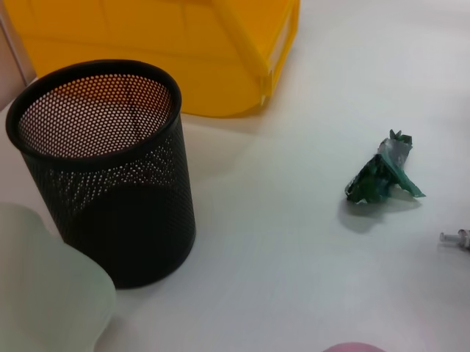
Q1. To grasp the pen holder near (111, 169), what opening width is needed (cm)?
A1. ~7.6 centimeters.

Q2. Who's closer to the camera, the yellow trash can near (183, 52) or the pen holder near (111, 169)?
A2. The pen holder.

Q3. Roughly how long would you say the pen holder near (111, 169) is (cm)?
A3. ~12.9 centimeters.

